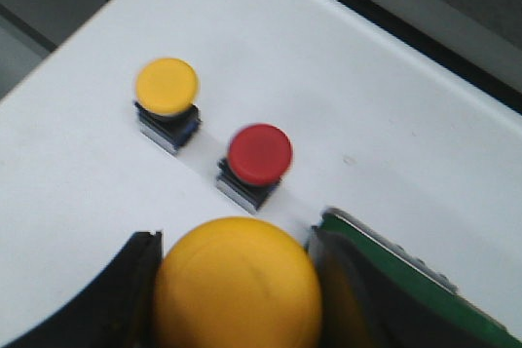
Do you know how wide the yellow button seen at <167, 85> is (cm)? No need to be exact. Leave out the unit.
4
